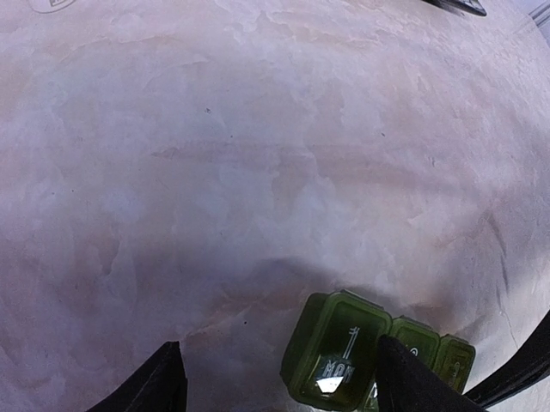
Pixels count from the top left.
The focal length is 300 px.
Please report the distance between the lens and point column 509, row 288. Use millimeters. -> 160 millimeters
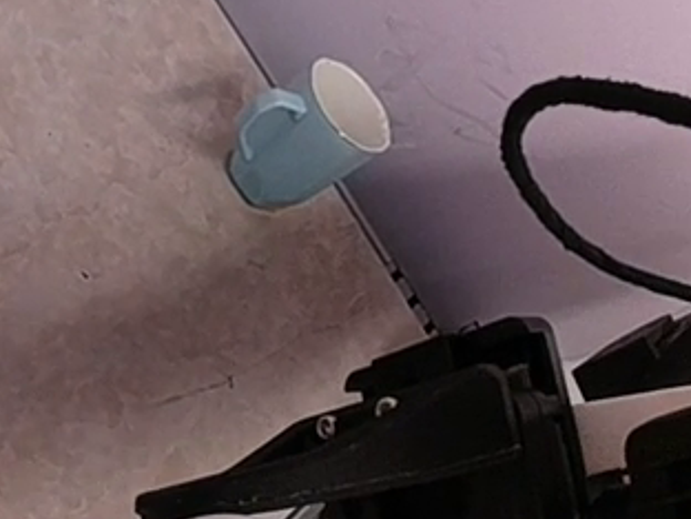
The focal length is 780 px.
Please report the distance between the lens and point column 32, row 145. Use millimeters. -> 472 millimeters
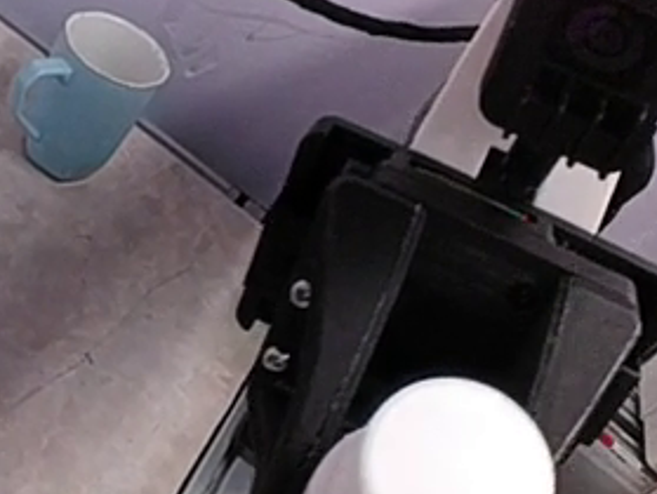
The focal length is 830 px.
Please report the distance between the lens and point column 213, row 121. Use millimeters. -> 783 millimeters
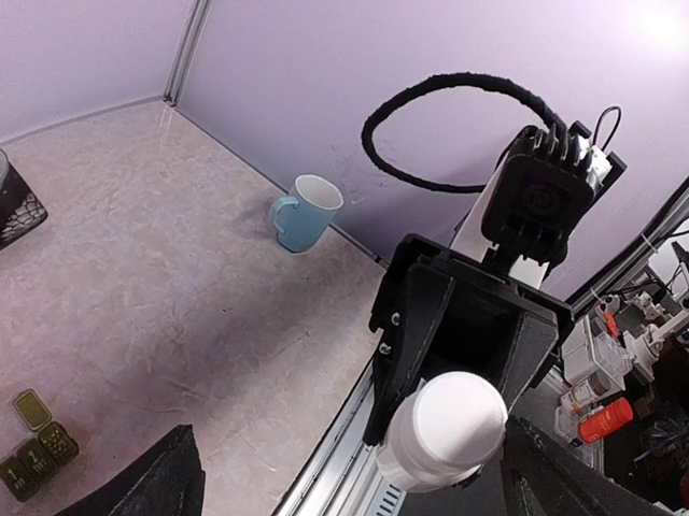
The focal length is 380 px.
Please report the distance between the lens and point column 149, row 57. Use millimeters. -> 683 millimeters
